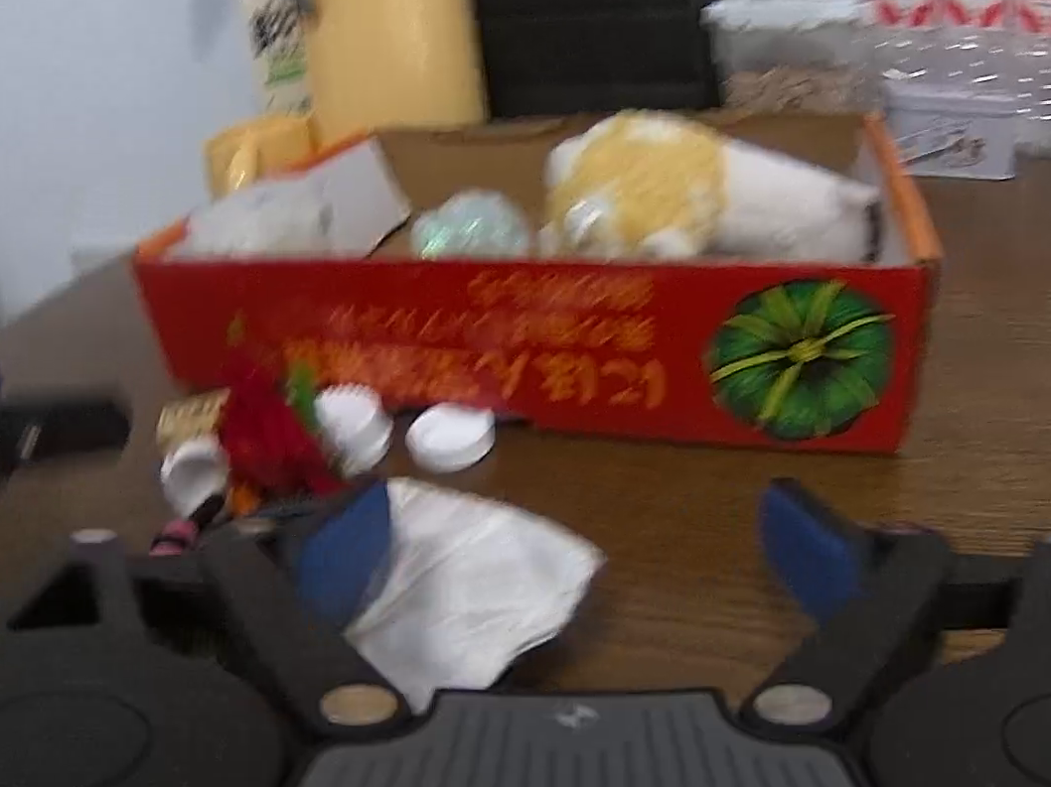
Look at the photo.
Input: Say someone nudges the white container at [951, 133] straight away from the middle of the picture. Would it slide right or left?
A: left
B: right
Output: B
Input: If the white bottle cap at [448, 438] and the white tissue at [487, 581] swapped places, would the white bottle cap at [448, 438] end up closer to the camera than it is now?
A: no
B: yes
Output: B
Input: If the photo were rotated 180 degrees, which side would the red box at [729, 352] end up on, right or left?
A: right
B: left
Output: B
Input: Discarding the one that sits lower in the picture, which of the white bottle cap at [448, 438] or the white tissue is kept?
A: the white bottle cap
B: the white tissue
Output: A
